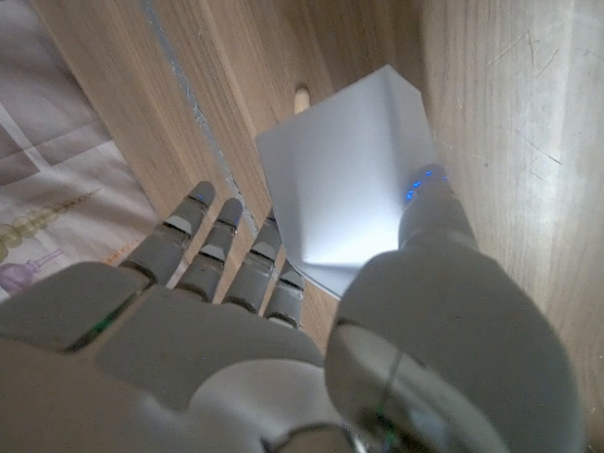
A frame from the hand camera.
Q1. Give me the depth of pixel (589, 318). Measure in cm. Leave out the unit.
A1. 30.5

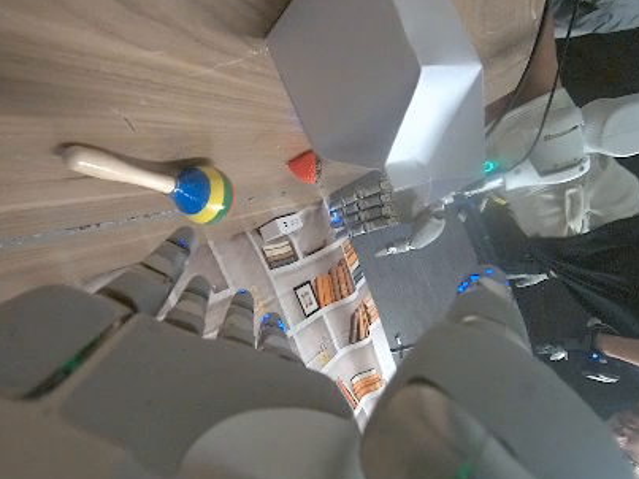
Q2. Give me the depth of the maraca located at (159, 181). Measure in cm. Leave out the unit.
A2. 28.8

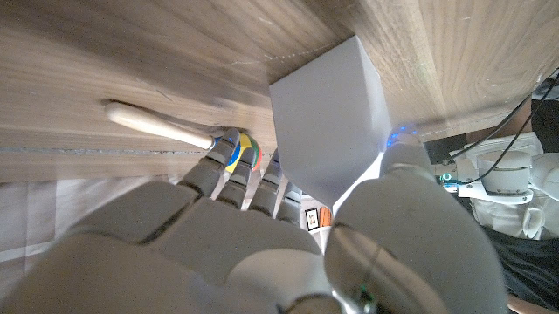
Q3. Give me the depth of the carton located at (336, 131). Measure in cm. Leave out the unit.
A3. 12.2

